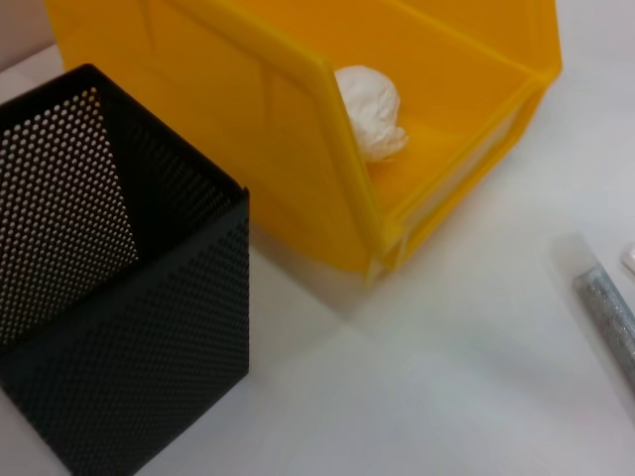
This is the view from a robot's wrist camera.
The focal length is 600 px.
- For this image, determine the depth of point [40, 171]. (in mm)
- 191 mm
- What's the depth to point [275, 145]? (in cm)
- 22 cm
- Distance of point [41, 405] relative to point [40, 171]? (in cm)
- 8 cm
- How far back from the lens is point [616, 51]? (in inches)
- 16 in
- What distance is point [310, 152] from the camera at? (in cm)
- 21 cm
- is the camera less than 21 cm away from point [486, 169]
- no
